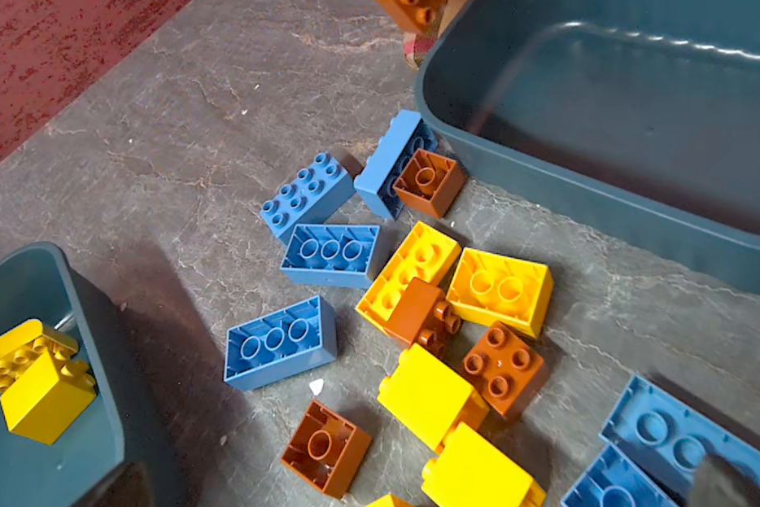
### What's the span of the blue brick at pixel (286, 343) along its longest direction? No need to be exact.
approx. 0.07 m

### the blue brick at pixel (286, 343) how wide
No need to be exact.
approx. 0.04 m

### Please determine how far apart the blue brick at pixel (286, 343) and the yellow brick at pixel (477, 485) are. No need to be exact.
approx. 0.14 m

